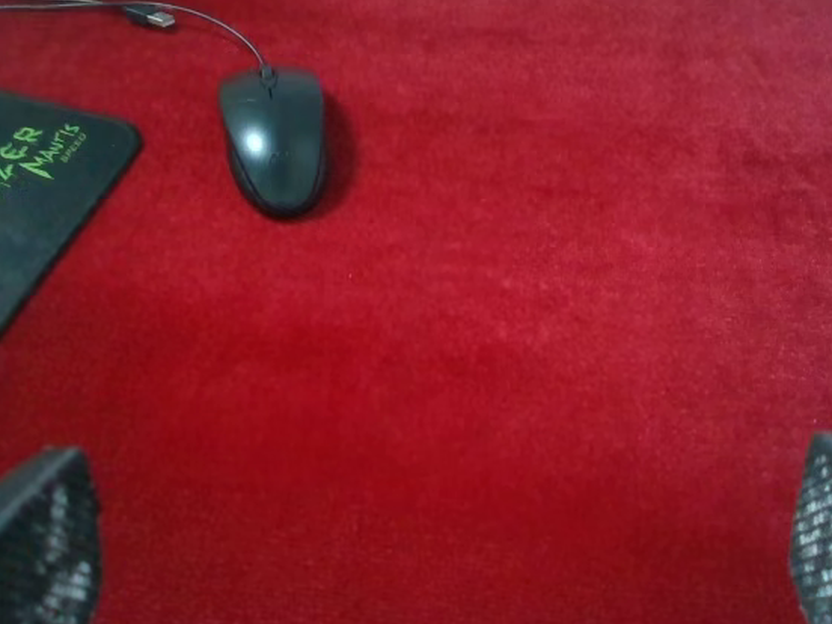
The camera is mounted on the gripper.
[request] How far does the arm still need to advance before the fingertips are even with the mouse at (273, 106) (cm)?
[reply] The mouse at (273, 106): 38.5 cm.
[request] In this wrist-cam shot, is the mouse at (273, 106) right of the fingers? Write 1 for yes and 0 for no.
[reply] 0
